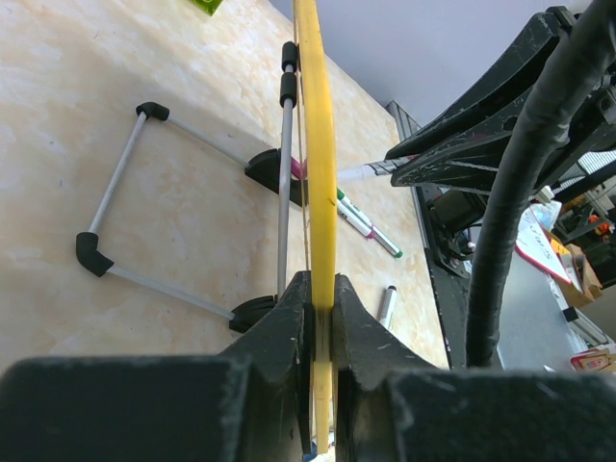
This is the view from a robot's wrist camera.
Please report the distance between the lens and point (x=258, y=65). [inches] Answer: Depth: 19.8 in.
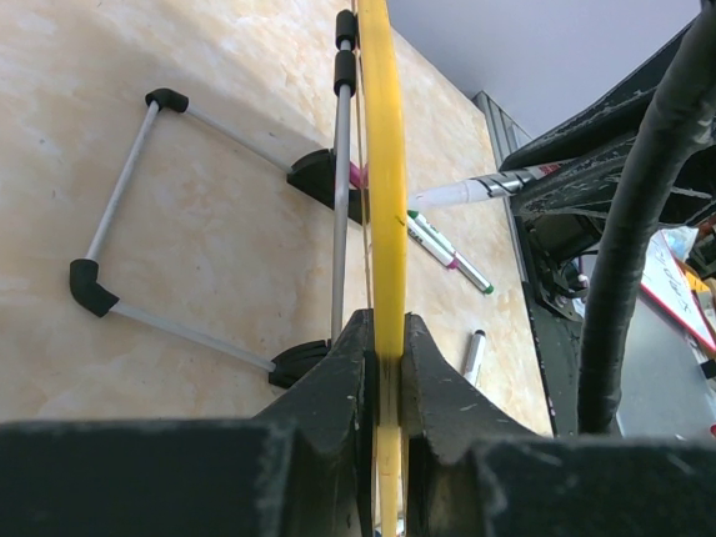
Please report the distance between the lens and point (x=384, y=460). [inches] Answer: Depth: 4.8 in.
